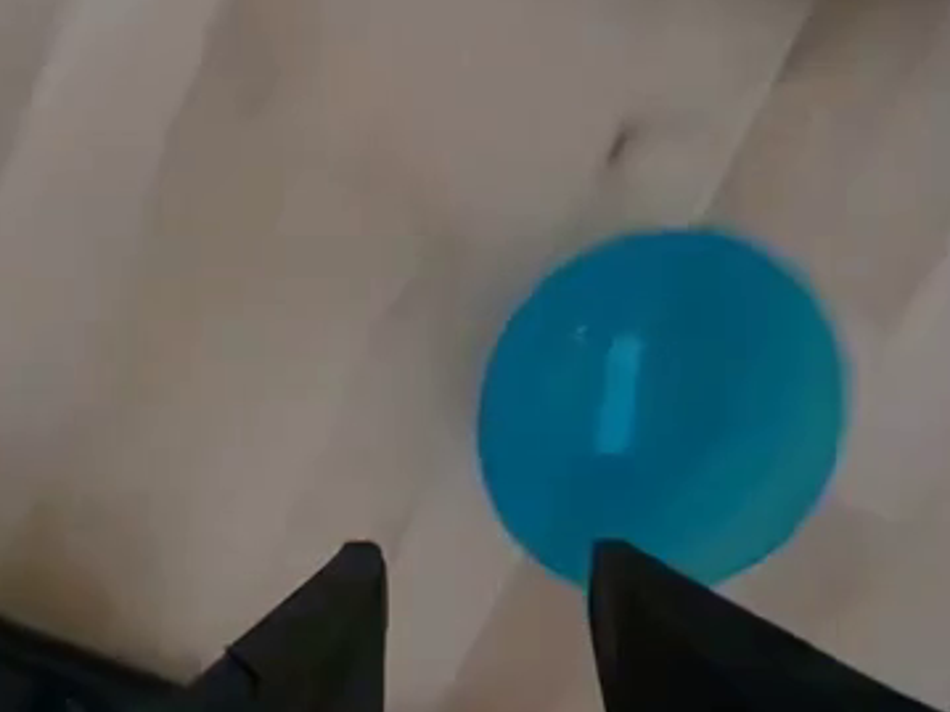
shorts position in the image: Shorts not visible
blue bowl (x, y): 665,400
